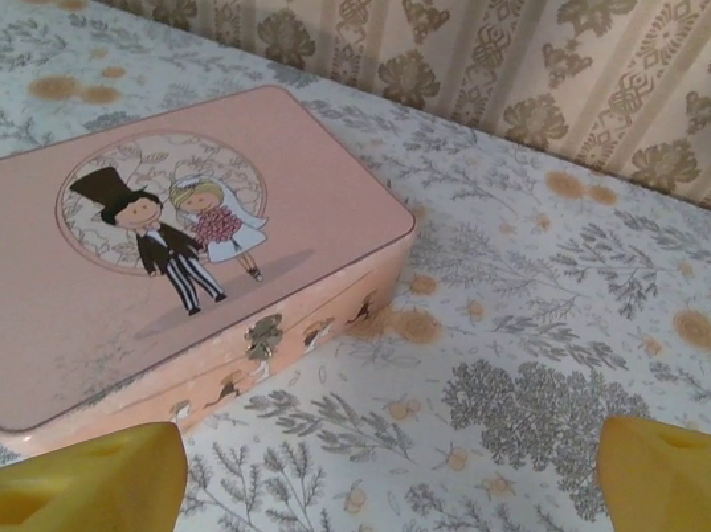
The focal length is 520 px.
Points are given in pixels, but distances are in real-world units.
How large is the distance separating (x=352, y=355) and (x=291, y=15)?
1.231 ft

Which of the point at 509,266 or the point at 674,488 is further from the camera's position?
the point at 509,266

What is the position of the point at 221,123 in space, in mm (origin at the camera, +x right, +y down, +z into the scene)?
(-93, -99, 362)

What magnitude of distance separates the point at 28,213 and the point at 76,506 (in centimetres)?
27.5

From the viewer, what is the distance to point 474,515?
306mm

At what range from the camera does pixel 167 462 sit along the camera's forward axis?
9.0cm

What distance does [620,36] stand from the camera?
442 millimetres

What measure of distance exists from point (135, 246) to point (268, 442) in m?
0.138

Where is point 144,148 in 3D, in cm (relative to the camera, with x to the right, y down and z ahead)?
(-13.5, -7.5, 33.6)

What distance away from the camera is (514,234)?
0.455m

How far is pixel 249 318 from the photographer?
0.272 meters

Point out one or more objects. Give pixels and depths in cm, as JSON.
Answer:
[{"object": "pink bride-and-groom tin", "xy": [156, 250], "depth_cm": 29.0}]

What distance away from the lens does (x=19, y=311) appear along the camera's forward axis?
0.845 ft

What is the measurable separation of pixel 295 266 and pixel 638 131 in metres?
0.401

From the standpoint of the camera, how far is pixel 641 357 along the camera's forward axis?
1.284ft

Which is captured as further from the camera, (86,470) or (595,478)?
(595,478)

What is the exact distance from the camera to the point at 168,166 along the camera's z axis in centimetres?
33.0

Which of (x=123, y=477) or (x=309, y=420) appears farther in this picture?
(x=309, y=420)
